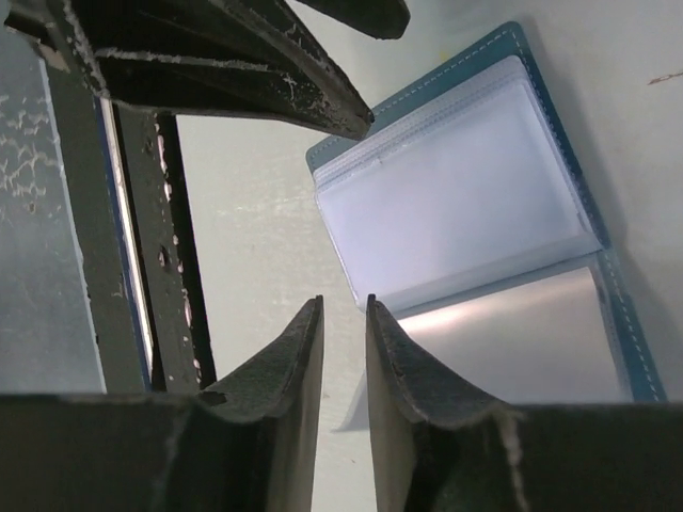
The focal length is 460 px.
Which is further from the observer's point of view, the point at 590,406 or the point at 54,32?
the point at 54,32

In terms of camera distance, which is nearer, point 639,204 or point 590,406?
point 590,406

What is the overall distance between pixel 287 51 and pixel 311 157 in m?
0.095

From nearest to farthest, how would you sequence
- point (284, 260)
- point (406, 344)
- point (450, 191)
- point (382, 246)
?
point (406, 344) → point (450, 191) → point (382, 246) → point (284, 260)

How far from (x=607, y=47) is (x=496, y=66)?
1.33 inches

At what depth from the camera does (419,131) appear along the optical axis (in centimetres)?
17.3

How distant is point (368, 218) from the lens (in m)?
0.190

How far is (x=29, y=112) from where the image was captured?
1.187 feet

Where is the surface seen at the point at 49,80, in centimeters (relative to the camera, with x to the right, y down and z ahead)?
(-21.1, -12.7, 33.3)

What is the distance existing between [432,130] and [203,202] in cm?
15.2

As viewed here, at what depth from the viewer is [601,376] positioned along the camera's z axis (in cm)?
15.2

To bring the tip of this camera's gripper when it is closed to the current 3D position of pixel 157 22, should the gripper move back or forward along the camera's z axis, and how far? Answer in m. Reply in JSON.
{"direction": "back", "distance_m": 0.027}

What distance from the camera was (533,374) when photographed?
0.536 feet

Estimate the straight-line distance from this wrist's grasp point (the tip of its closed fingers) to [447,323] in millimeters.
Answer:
50

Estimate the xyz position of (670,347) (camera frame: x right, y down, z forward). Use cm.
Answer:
(10.8, 3.0, 14.7)

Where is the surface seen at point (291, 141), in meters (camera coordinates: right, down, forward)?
(-0.024, -0.056, 0.223)

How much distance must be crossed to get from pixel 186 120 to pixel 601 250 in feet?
0.732

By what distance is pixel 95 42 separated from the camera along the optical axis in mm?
119

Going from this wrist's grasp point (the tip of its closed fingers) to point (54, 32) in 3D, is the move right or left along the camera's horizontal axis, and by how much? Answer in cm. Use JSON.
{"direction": "left", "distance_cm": 7.4}

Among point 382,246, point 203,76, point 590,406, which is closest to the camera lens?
point 590,406

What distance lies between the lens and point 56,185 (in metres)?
0.357

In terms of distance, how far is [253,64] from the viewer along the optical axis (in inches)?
5.04

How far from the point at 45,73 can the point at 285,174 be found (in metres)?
0.237

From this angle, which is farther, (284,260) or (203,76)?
(284,260)

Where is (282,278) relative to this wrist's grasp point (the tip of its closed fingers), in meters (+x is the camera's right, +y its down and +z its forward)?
(-0.032, -0.005, 0.093)

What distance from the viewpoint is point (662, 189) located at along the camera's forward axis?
0.464 feet

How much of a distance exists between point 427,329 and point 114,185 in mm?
243
